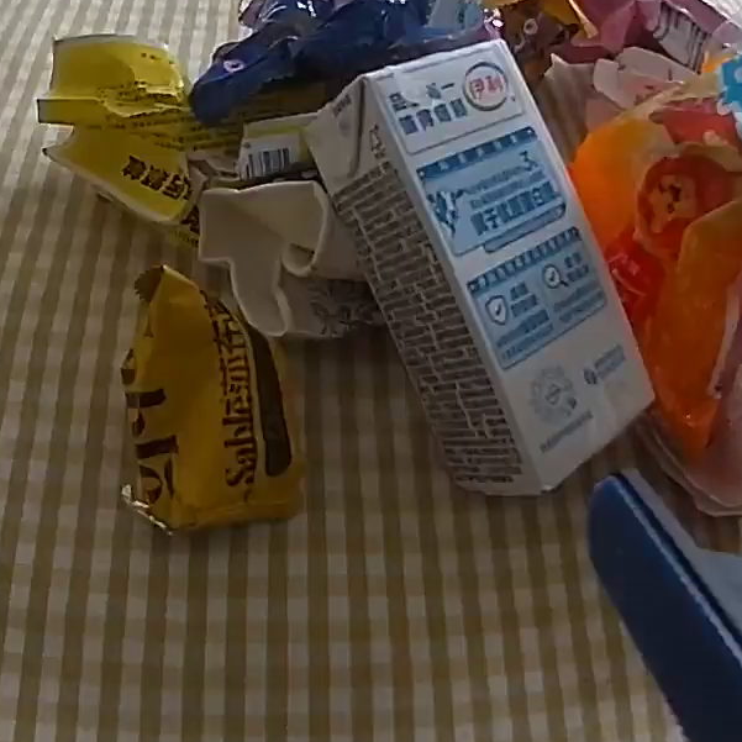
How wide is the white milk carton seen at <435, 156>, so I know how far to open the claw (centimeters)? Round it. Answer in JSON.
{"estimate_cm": 6}
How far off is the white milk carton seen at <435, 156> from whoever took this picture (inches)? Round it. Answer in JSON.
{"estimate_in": 7}
